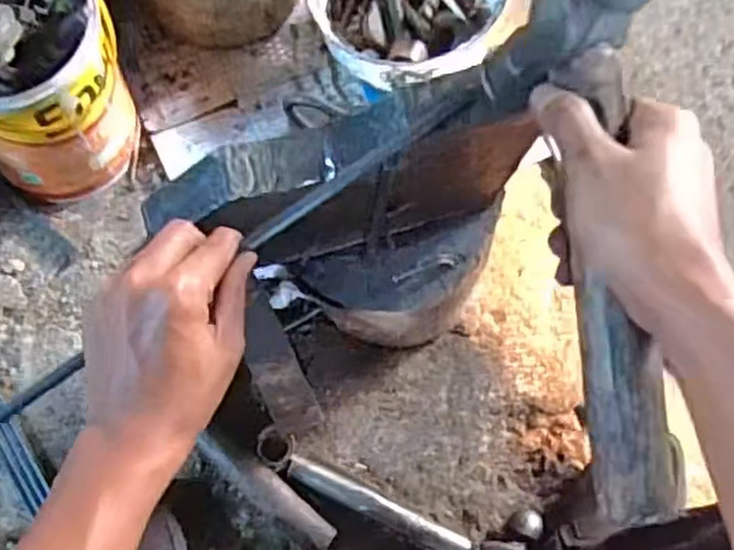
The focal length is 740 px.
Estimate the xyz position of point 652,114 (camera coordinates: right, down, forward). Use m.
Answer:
(0.132, -0.072, 0.377)

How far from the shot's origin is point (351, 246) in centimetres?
61.8

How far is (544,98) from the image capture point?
0.39 m

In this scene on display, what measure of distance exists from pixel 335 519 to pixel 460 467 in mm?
138

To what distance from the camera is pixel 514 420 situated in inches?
30.13

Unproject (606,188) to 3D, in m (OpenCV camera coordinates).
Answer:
(0.104, -0.036, 0.347)

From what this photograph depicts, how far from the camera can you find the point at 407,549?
69.7cm

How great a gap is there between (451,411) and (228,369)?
42.1 centimetres

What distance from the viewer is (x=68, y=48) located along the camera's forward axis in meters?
0.70

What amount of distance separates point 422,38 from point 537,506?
0.52 m

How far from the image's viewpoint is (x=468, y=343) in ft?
2.59

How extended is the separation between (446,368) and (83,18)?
0.48 m

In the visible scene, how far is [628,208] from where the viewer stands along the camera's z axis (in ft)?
1.11

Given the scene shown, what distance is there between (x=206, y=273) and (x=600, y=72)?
21.6 centimetres

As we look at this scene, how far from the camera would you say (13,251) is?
0.80m

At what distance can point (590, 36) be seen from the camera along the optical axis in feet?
1.26

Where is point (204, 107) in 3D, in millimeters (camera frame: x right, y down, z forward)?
(-193, -190, 884)
